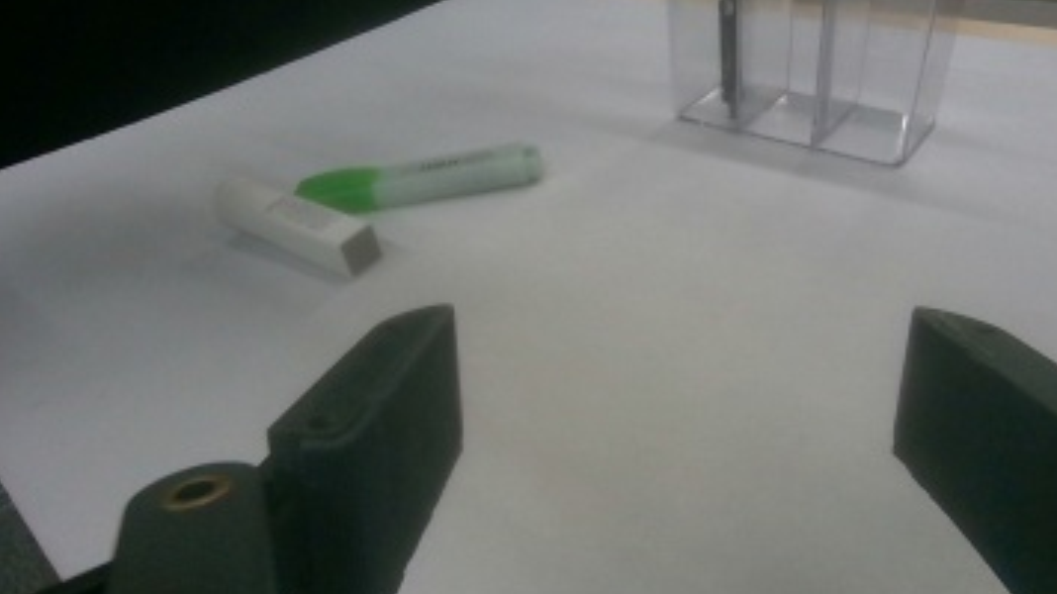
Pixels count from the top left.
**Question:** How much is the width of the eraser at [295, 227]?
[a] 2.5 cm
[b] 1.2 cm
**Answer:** a

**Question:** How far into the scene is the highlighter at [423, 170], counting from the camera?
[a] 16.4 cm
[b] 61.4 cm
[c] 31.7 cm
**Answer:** c

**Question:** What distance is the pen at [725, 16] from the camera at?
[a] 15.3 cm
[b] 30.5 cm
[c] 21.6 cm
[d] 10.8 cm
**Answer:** b

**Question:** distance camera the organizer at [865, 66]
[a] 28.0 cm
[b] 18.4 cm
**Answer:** a

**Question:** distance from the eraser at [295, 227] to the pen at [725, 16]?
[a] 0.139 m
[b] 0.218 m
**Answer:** b

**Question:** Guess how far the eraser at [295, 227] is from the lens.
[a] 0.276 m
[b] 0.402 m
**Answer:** a

